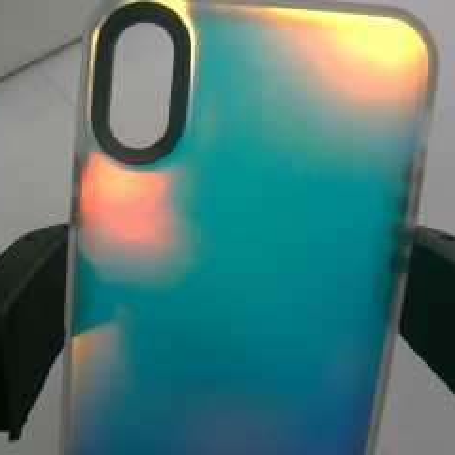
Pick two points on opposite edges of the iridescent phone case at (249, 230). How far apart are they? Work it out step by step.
Actual size ≈ 6.3 cm
Opposite edges: (72, 221), (409, 239)
Size in the image = √((409 − 72)² + (239 − 221)²) = 337 px
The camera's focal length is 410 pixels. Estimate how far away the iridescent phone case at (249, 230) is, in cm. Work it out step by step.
Depth = focal length × actual size ÷ size in the image = 410 × 6.3 ÷ 337 = 7.7 cm
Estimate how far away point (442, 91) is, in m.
0.27
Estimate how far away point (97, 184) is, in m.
0.08
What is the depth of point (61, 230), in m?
0.08
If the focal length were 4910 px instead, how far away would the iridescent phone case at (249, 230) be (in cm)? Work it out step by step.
Depth = focal length × actual size ÷ size in the image = 4910 × 6.3 ÷ 337 = 91.8 cm
